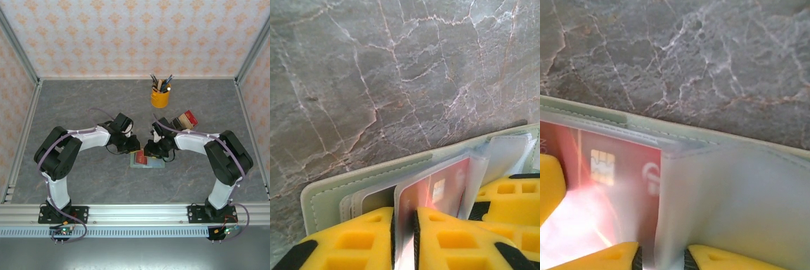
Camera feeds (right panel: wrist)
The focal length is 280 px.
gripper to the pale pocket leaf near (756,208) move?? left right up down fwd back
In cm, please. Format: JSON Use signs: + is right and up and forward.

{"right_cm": 2.3, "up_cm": 2.7, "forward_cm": -1.1}

